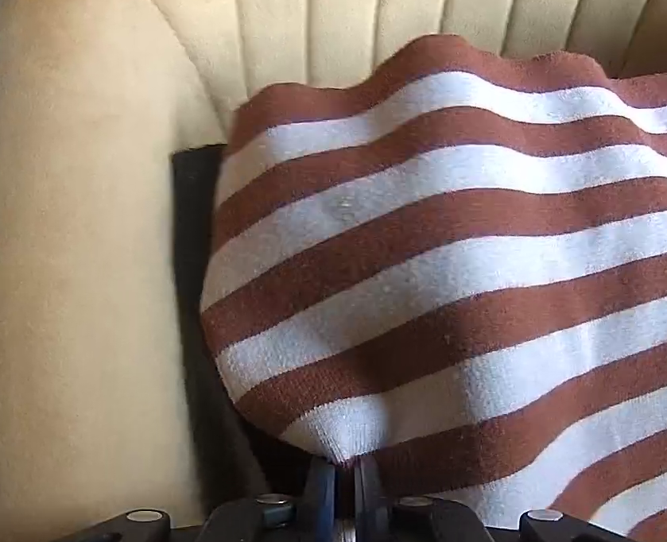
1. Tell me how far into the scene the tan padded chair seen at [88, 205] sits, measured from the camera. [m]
0.148m.
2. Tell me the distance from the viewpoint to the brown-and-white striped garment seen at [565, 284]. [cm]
Close to 17.0cm.
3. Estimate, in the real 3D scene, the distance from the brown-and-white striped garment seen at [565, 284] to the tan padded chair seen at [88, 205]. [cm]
Somewhere around 13.9cm.
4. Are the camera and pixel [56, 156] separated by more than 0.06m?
Yes.
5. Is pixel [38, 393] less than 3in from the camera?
No.
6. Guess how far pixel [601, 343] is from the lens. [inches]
It's roughly 6.7in from the lens.
